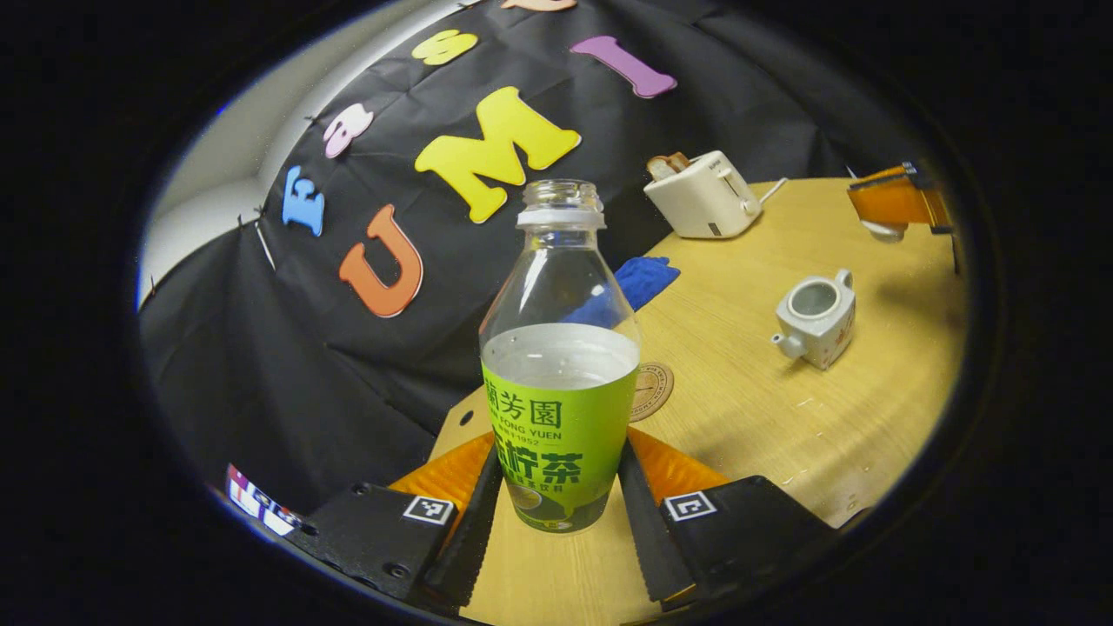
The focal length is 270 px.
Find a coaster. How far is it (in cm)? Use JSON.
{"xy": [655, 375], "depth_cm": 30.8}
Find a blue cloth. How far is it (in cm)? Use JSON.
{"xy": [643, 276], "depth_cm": 53.7}
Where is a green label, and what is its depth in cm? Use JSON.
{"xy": [558, 427], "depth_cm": 8.6}
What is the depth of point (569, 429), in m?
0.086
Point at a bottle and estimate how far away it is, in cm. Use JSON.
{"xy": [558, 329], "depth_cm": 8.6}
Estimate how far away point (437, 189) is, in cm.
56.0
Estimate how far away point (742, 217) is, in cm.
35.5
